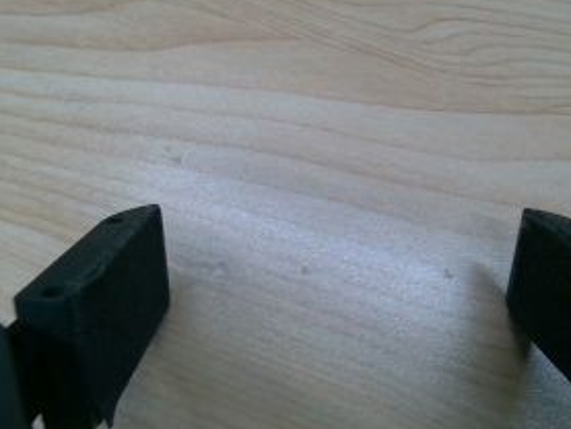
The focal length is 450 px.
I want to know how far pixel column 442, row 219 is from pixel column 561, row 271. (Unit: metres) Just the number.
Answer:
0.039
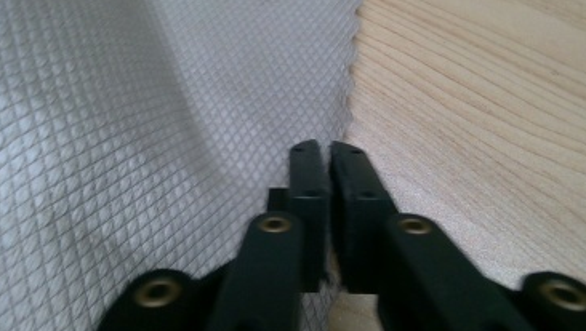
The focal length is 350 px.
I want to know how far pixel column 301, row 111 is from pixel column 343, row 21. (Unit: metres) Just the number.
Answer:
0.051
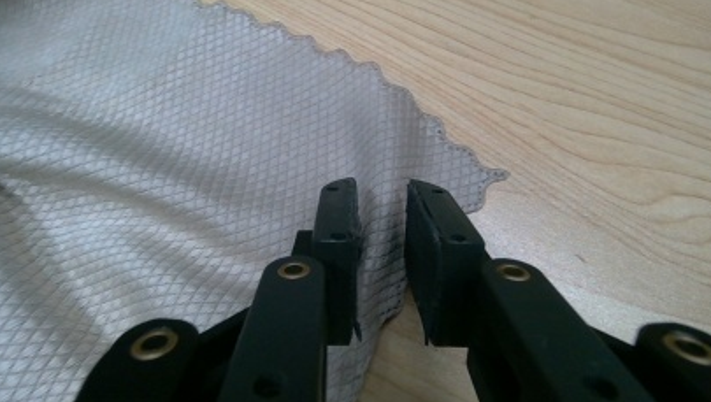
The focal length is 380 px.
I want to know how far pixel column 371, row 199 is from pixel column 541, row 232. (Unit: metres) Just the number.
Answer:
0.054
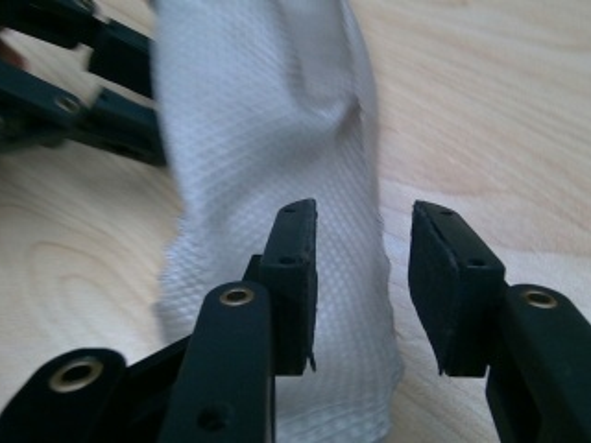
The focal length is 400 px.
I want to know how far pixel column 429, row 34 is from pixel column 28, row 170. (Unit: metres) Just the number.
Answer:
0.197
